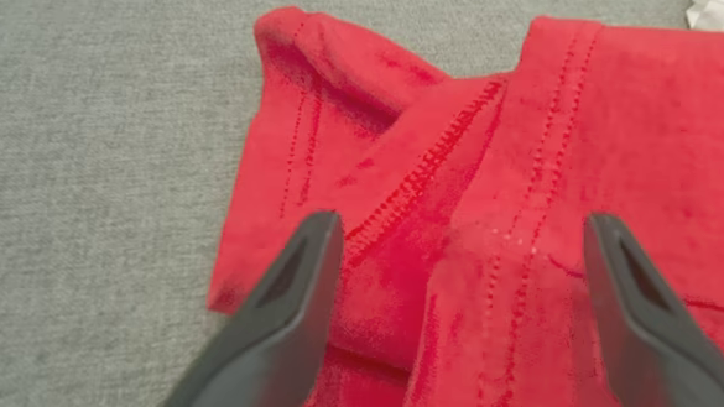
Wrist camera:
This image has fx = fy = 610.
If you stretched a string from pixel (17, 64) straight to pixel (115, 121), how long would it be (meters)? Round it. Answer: 0.05 m
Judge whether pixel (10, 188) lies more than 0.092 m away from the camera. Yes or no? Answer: yes
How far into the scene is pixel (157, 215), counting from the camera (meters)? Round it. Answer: 0.15 m
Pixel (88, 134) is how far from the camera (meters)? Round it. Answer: 0.17 m
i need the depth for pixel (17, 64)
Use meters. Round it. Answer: 0.20 m
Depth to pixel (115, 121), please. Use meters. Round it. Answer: 0.18 m
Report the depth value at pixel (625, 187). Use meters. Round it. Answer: 0.12 m
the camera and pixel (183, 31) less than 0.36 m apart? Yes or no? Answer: yes
